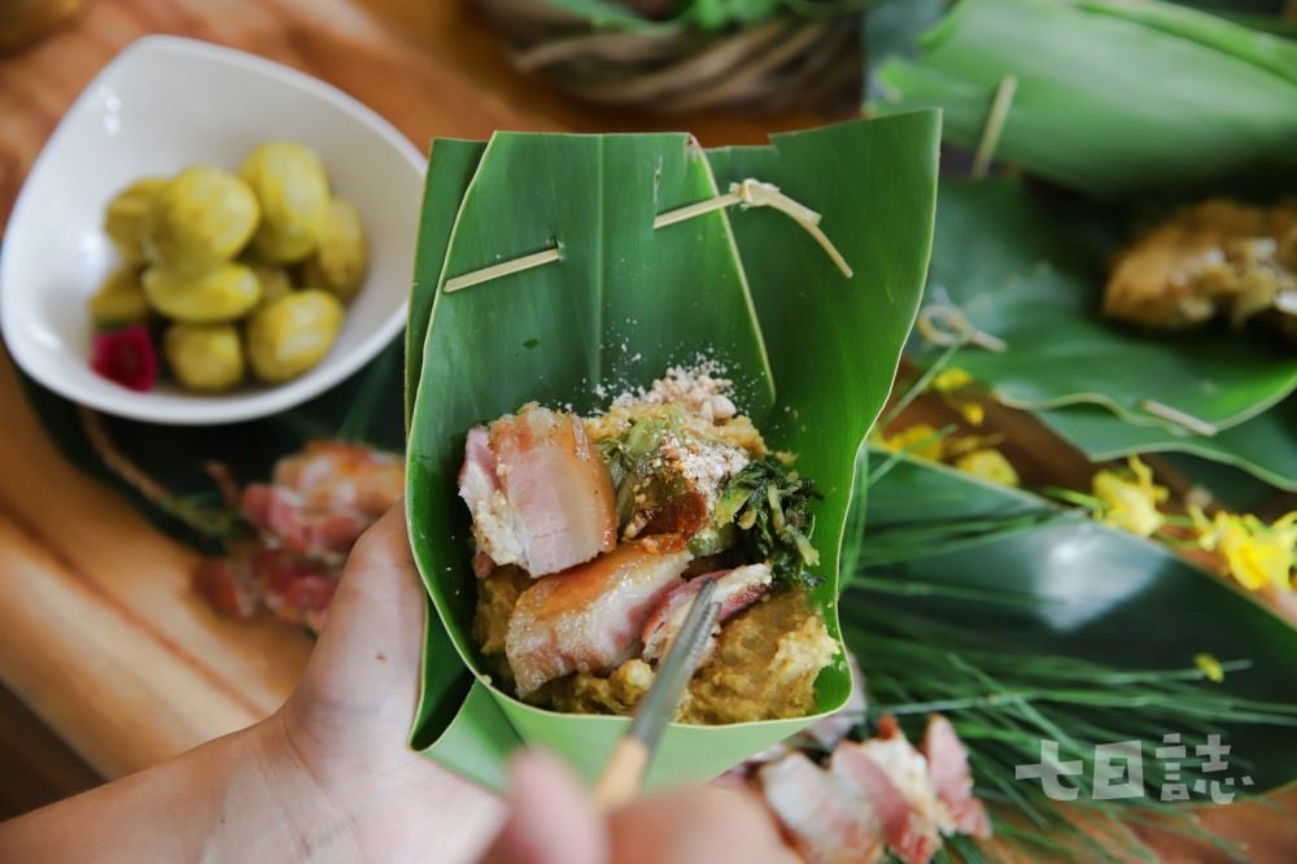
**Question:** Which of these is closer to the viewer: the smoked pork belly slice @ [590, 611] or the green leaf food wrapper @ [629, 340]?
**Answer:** the smoked pork belly slice

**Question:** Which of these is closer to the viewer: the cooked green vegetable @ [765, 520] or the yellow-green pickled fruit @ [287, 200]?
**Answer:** the cooked green vegetable

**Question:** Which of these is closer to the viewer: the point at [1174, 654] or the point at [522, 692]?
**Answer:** the point at [522, 692]

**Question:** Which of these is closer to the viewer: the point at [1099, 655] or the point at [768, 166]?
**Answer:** the point at [768, 166]

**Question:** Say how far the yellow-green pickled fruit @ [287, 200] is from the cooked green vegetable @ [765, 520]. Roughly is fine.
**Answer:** ~9 inches

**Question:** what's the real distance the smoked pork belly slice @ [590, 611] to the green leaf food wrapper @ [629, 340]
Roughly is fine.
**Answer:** ~3 inches

